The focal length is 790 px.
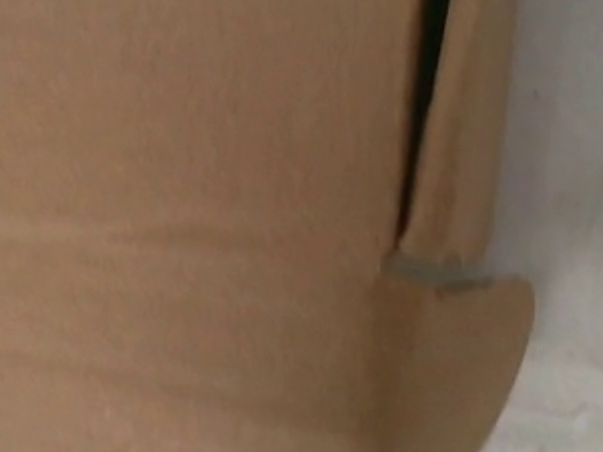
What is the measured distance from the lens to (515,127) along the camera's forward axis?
0.515 feet

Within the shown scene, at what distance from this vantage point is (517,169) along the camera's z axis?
157mm

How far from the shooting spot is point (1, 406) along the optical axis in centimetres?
13.7

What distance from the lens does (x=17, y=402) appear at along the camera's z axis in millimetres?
134

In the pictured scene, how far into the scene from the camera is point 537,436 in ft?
0.509

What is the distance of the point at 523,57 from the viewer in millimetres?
157

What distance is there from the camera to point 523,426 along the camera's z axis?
15.6 cm

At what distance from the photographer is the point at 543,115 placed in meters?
0.155
